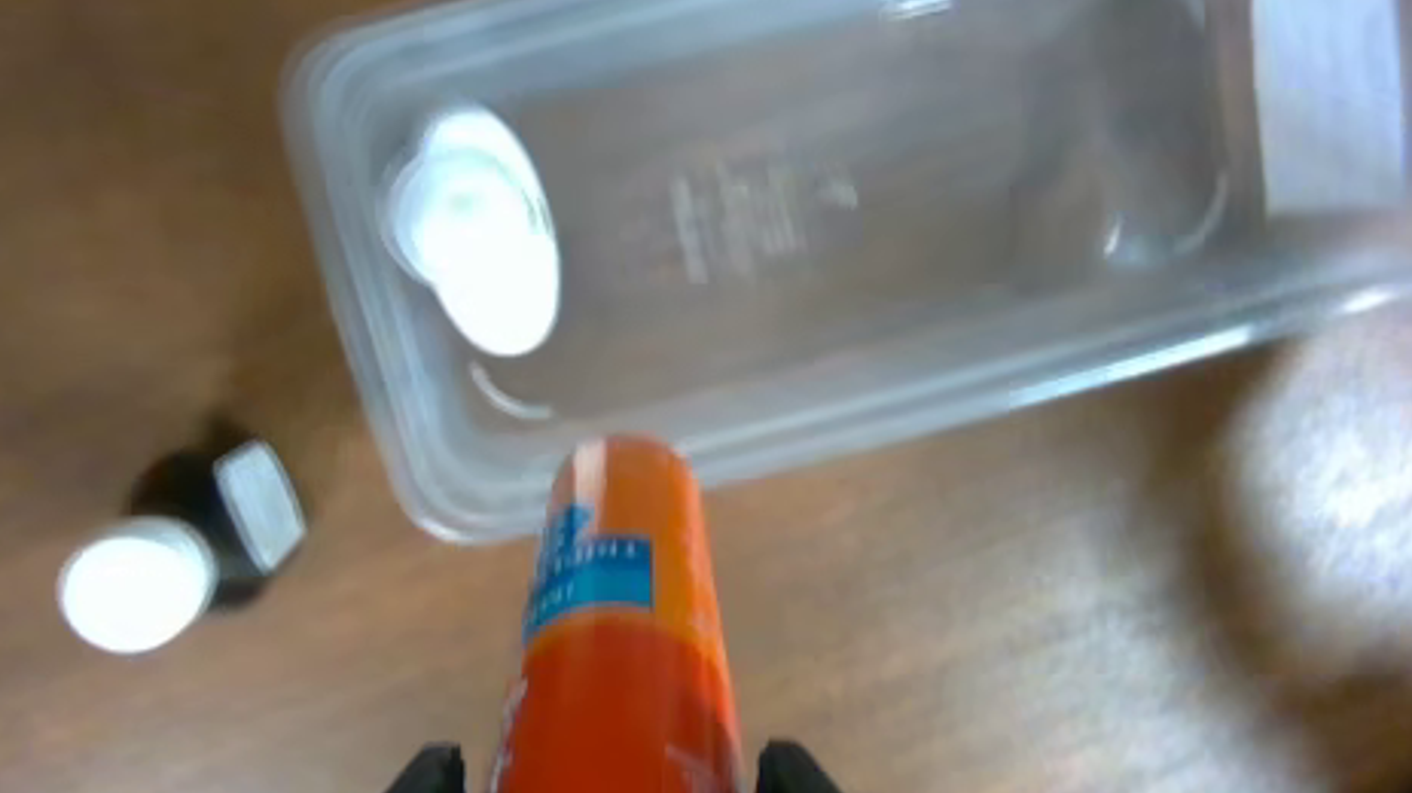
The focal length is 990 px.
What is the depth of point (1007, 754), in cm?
39.3
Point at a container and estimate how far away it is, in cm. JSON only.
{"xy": [980, 150], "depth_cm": 35.2}
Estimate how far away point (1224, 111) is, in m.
0.355
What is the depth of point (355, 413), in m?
0.350
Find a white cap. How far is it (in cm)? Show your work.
Pixel: (141, 577)
Edge pixels: (104, 535), (174, 635)
Size in pixels = sqrt((174 - 104)**2 + (635 - 535)**2) = 122 px
Real size ~ 3.0 cm
Depth = focal length * real size / size in pixels = 990 * 3.0 / 122 = 24.3 cm
